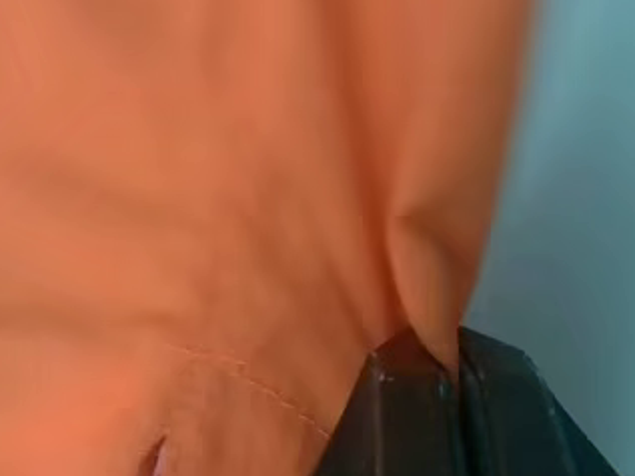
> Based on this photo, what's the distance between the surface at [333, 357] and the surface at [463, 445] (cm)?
2.8 centimeters
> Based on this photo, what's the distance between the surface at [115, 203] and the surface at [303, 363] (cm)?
4.4 centimeters
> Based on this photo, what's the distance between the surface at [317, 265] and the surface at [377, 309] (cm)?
1.0 centimeters
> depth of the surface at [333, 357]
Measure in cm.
9.5 centimeters
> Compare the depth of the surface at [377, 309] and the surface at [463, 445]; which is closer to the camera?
the surface at [463, 445]
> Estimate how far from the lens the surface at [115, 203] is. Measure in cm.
12.3 centimeters
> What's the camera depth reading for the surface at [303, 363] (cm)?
9.7 centimeters
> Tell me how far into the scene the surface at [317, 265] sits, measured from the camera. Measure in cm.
9.8 centimeters
